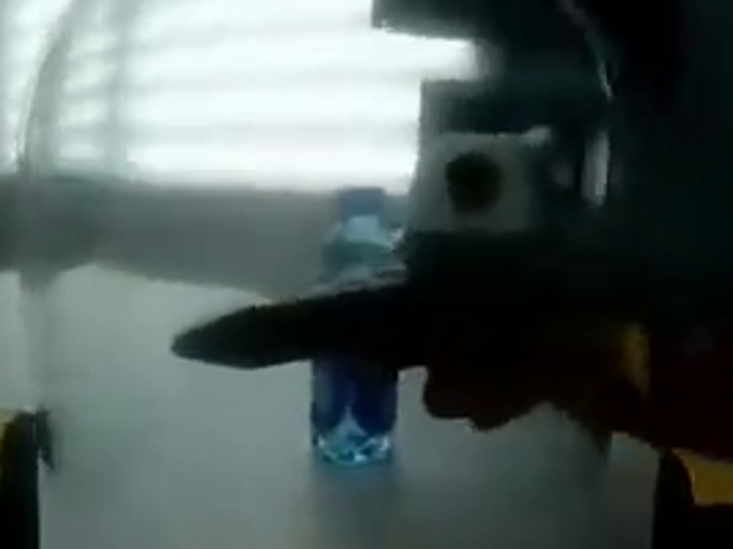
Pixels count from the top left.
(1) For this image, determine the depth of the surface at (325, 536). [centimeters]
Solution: 34.0
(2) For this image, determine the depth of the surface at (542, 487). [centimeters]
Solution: 39.8
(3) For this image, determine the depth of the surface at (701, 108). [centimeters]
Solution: 109.5
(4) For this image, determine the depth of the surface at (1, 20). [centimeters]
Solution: 175.5
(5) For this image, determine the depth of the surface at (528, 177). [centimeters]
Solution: 26.0
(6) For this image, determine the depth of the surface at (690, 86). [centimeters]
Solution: 109.6
